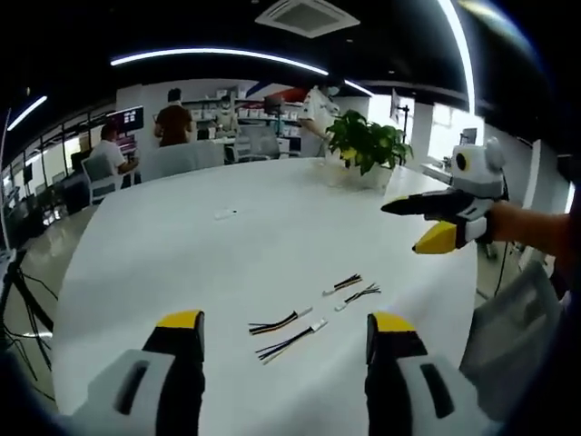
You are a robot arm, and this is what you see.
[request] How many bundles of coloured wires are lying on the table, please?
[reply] Four bundles
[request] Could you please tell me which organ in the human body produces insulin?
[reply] The pancreas
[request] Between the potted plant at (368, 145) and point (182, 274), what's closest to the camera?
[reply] Point (182, 274).
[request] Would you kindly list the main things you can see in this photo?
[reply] I can see a white table with small wire bundles and a leafy green plant, grippers with yellow tips, chairs, people and ceiling lights.
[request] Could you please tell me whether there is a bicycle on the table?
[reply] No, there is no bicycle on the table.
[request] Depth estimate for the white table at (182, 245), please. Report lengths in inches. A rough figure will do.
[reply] 14 inches.
